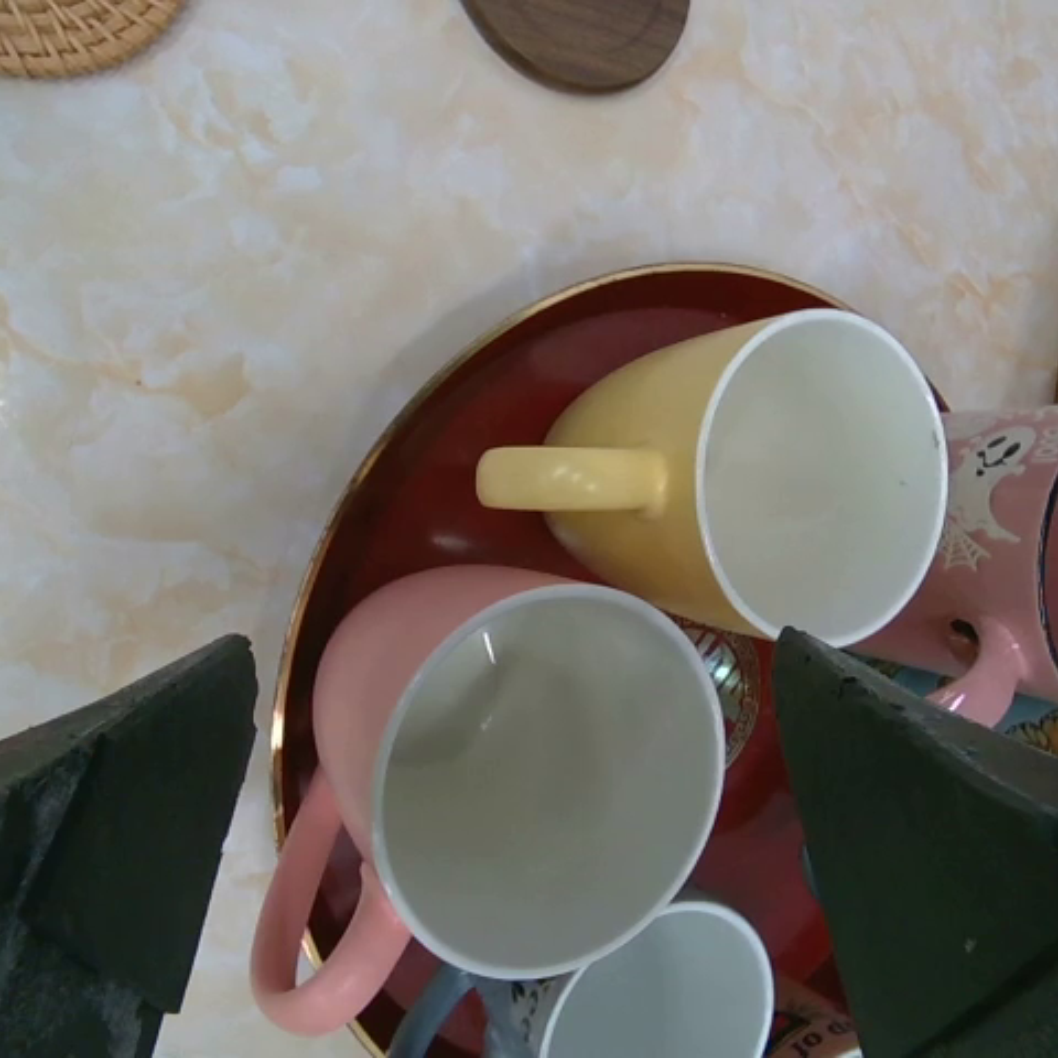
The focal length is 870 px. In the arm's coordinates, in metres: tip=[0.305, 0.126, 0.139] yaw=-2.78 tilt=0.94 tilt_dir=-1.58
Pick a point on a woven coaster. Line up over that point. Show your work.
Woven coaster: pixel (16, 38)
Going straight down, the gripper lands at: (454, 633)
Error right in the image ≈ -0.081 m
Error up in the image ≈ 0.141 m
Image right, in the arm's axes = (cos(yaw), sin(yaw)) = (cos(-2.78), sin(-2.78)) = (-0.935, -0.354)
Image up, in the arm's axes = (-sin(yaw), cos(yaw)) = (0.354, -0.935)
Move = error right · image right + error up · image up = -0.081 · (-0.935, -0.354) + 0.141 · (0.354, -0.935) = (0.126, -0.103) m
Goal = tip + move = (0.305, 0.126) + (0.126, -0.103) = (0.431, 0.023) m
Length of the move = √(0.126² + (-0.103)²) = 0.163 m
Lined up to begin with (within 0.02 m)? 0.163 ≥ 0.02, so no
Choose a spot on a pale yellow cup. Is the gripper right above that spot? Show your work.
Pale yellow cup: pixel (750, 474)
Going straight down, the gripper lands at: (454, 633)
Error right in the image ≈ 0.115 m
Error up in the image ≈ 0.038 m
Image right, in the arm's axes = (cos(yaw), sin(yaw)) = (cos(-2.78), sin(-2.78)) = (-0.935, -0.354)
Image up, in the arm's axes = (-sin(yaw), cos(yaw)) = (0.354, -0.935)
Move = error right · image right + error up · image up = 0.115 · (-0.935, -0.354) + 0.038 · (0.354, -0.935) = (-0.094, -0.076) m
Goal = tip + move = (0.305, 0.126) + (-0.094, -0.076) = (0.211, 0.050) m
Length of the move = √((-0.094)² + (-0.076)²) = 0.121 m
Lined up (within 0.02 m)? 0.121 ≥ 0.02, so no
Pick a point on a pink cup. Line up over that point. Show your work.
Pink cup: pixel (521, 726)
Going straight down, the gripper lands at: (454, 633)
Error right in the image ≈ 0.049 m
Error up in the image ≈ -0.038 m
Image right, in the arm's axes = (cos(yaw), sin(yaw)) = (cos(-2.78), sin(-2.78)) = (-0.935, -0.354)
Image up, in the arm's axes = (-sin(yaw), cos(yaw)) = (0.354, -0.935)
Move = error right · image right + error up · image up = 0.049 · (-0.935, -0.354) + (-0.038) · (0.354, -0.935) = (-0.059, 0.018) m
Goal = tip + move = (0.305, 0.126) + (-0.059, 0.018) = (0.246, 0.144) m
Length of the move = √((-0.059)² + 0.018²) = 0.062 m
Lined up to begin with (within 0.02 m)? 0.062 ≥ 0.02, so no
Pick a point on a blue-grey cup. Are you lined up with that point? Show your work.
Blue-grey cup: pixel (682, 990)
Going straight down, the gripper lands at: (454, 633)
Error right in the image ≈ 0.078 m
Error up in the image ≈ -0.105 m
Image right, in the arm's axes = (cos(yaw), sin(yaw)) = (cos(-2.78), sin(-2.78)) = (-0.935, -0.354)
Image up, in the arm's axes = (-sin(yaw), cos(yaw)) = (0.354, -0.935)
Move = error right · image right + error up · image up = 0.078 · (-0.935, -0.354) + (-0.105) · (0.354, -0.935) = (-0.110, 0.071) m
Goal = tip + move = (0.305, 0.126) + (-0.110, 0.071) = (0.195, 0.197) m
Length of the move = √((-0.110)² + 0.071²) = 0.131 m
Lined up (within 0.02 m)? 0.131 ≥ 0.02, so no
